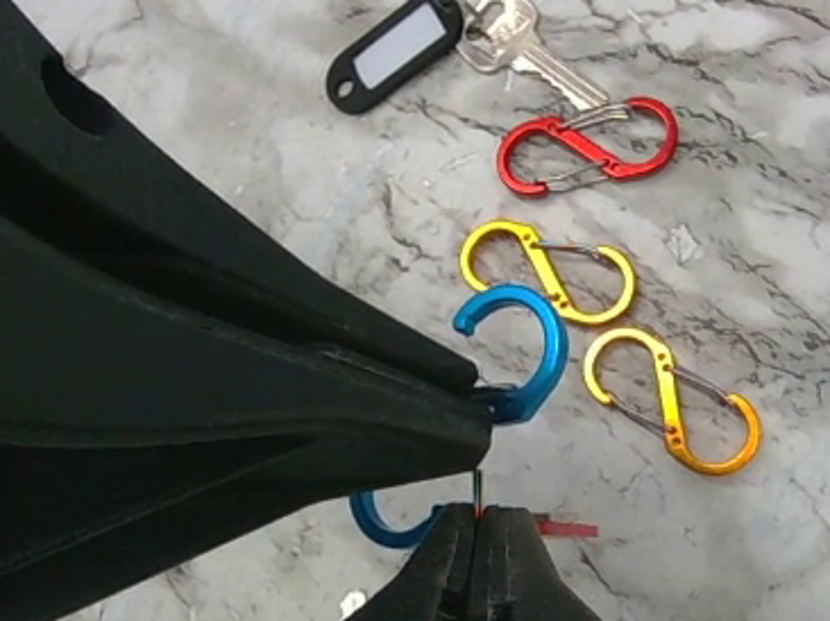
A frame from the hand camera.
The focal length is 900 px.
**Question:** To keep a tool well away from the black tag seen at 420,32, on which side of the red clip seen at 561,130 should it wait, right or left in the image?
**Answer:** right

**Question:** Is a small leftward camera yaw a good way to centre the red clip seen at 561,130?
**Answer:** no

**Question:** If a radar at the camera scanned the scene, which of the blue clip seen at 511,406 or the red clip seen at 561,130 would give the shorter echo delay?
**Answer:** the blue clip

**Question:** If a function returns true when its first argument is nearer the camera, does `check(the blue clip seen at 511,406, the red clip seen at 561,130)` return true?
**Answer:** yes

